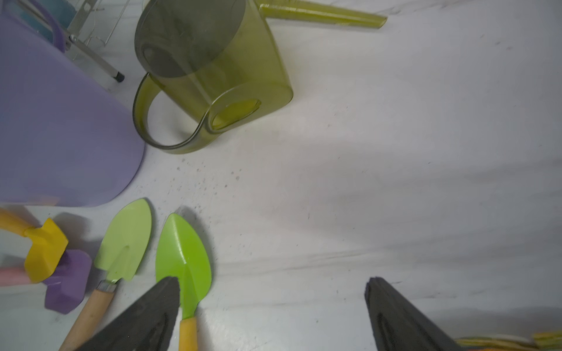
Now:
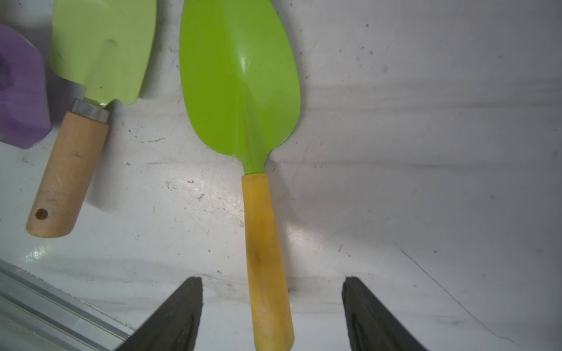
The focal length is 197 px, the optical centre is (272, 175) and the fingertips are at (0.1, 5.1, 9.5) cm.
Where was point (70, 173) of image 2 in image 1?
[85, 328]
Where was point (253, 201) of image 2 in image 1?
[182, 339]
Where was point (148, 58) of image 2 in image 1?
[143, 254]
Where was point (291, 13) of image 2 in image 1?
[208, 231]
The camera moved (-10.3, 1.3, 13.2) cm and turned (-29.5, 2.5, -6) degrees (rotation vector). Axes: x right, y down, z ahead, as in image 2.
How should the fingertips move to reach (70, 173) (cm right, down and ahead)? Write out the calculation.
In image 1: (85, 328)
Lens distortion: small, but non-square pixels can throw off triangulation
Estimated depth ≈ 13.0 cm
Right of the camera = (x − centre x) × depth / focal length = (70 − 272) × 13.0 / 197 = -13.3 cm
Down from the camera = (y − centre y) × depth / focal length = (173 − 175) × 13.0 / 197 = -0.1 cm
From the fingertips = (right, down, depth) − fingertips = (-13.3, -0.1, 13.0) − (0.1, 5.1, 9.5) = (-13.4, -5.2, 3.5) cm
Between the fingers? no
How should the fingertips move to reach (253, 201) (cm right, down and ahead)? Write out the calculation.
In image 1: (182, 339)
Lens distortion: small
Without the rotation = (182, 339) rotated by (29.5, -2.5, 6) degrees = (183, 204)
Parallax in x = 183 − 253 = -70 px
Pixels from centre = 183 − 272 = -89 px
Depth = (focal length × move right − pixels from centre × move ahead) / parallax = (197 × (-10.3) − (-89) × 13.2) / (-70) = (-2029.1 − (-1174.8)) / (-70) = -854.3 / (-70) = 12.2 cm
Right of the camera = (x − centre x) × depth / focal length = (253 − 272) × 12.2 / 197 = -1.2 cm
Down from the camera = (y − centre y) × depth / focal length = (201 − 175) × 12.2 / 197 = 1.6 cm
From the fingertips = (right, down, depth) − fingertips = (-1.2, 1.6, 12.2) − (0.1, 5.1, 9.5) = (-1.3, -3.5, 2.7) cm
Between the fingers? no
